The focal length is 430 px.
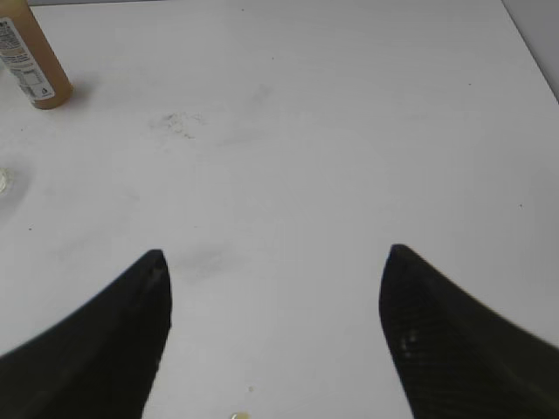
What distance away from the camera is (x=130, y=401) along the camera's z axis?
9.0 centimetres

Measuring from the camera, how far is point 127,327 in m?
0.087

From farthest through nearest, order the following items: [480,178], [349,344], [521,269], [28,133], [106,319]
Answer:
1. [28,133]
2. [480,178]
3. [521,269]
4. [349,344]
5. [106,319]

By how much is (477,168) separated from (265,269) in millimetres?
233

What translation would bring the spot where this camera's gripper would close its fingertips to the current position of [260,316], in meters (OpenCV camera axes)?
(-0.016, 0.073, 0.224)

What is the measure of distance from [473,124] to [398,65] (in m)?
0.123

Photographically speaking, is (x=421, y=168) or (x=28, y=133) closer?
(x=421, y=168)

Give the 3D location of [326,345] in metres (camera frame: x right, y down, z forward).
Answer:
(0.034, 0.116, 0.329)

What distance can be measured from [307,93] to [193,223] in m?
0.212

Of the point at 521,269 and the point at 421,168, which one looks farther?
the point at 421,168

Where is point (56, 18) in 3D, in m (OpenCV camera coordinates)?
(-0.327, -0.254, 0.627)

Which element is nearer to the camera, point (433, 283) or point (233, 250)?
point (433, 283)

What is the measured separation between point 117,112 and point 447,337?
489mm

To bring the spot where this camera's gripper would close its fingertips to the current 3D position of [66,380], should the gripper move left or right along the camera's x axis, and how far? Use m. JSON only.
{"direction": "left", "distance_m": 0.030}

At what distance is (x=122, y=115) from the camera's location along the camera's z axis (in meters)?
0.498

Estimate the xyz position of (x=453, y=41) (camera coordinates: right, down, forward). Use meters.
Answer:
(0.219, -0.194, 0.550)

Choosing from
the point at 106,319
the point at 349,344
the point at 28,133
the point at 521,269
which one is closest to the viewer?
the point at 106,319

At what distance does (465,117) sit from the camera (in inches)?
18.48

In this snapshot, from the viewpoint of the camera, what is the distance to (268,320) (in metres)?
0.343

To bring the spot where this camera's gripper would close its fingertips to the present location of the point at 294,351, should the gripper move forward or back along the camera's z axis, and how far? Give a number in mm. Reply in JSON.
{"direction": "forward", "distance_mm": 207}

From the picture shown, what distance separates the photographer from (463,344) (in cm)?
7.8

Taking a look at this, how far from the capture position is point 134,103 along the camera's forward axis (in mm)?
510

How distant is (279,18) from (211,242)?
36.4 cm

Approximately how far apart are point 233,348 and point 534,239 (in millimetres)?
273

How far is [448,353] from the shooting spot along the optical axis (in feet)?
0.276

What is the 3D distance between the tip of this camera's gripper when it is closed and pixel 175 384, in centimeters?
24.0

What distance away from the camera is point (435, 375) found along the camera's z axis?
9.0cm
